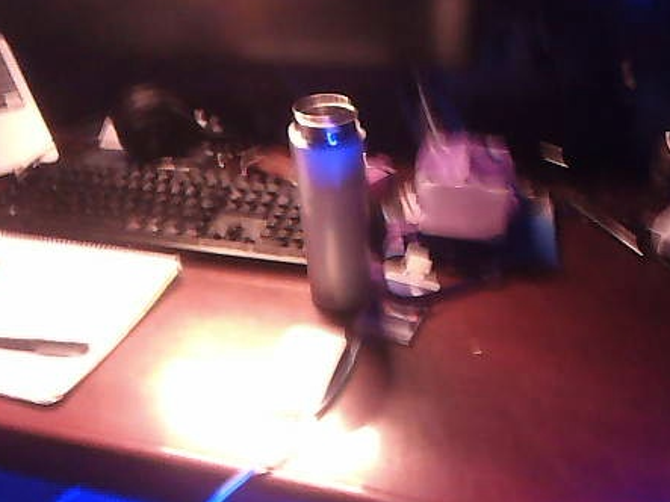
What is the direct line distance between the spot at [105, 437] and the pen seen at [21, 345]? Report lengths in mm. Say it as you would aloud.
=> one hundred sixty-one millimetres
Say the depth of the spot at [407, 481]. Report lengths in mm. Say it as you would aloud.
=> five hundred twelve millimetres
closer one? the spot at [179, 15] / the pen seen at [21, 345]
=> the pen seen at [21, 345]
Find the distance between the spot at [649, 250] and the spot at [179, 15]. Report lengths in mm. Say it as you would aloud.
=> seven hundred three millimetres
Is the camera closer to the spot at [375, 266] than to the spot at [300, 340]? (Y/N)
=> N
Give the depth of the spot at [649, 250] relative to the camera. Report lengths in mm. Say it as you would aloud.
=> seven hundred forty-seven millimetres
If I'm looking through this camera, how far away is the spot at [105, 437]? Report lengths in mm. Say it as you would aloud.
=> five hundred seventy-eight millimetres
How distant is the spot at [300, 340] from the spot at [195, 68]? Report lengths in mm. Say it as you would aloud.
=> five hundred fifty-six millimetres
